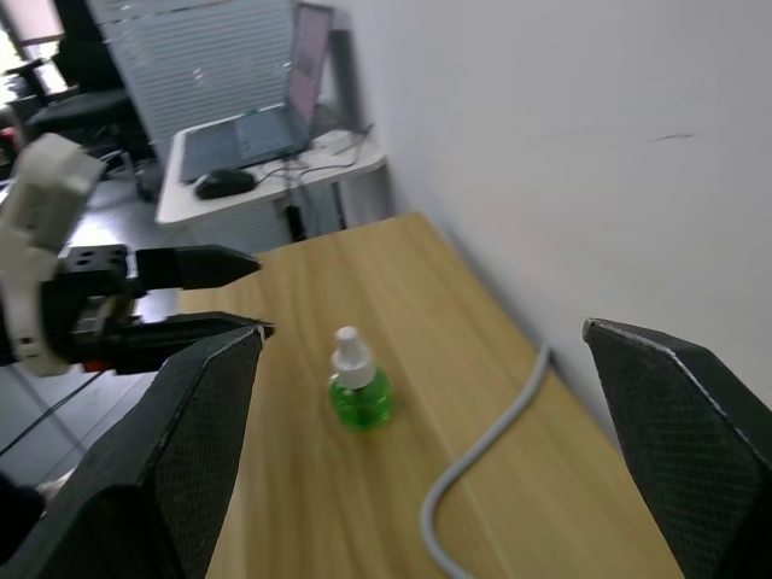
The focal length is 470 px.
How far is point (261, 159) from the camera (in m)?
0.812
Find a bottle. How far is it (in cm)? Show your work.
Location: (360, 386)
Opposite edges: (330, 391), (376, 368)
Size in pixels = sqrt((376 - 330)^2 + (391 - 368)^2) = 51 px
Actual size: about 3.6 cm
Distance from the camera = focal length * actual size / size in pixels = 470 * 3.6 / 51 = 33.2 cm
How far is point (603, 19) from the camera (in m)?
0.228
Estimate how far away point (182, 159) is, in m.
0.880
